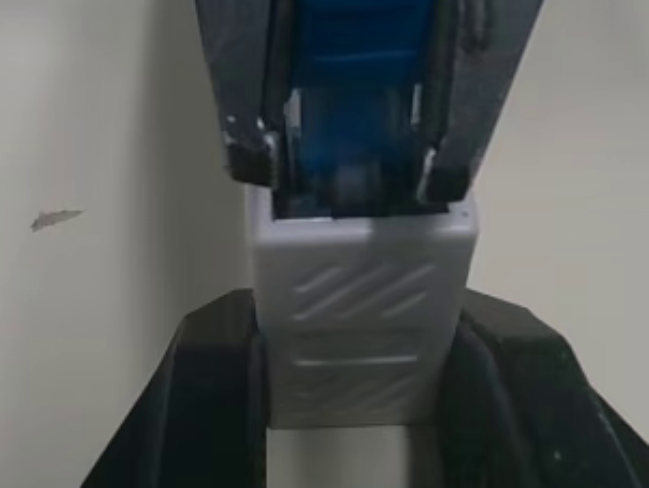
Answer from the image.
### Say the depth of the spot at (250, 418).
2.8 inches

### Work out how far the spot at (127, 261) is from the camera's viewpoint.
4.3 inches

### the spot at (108, 102) or the spot at (383, 162) nearer to camera
the spot at (383, 162)

### Depth estimate for the spot at (291, 317), please.
3.1 inches

### Is it the spot at (344, 26) or the spot at (16, 97) that's farther from the camera?
the spot at (16, 97)

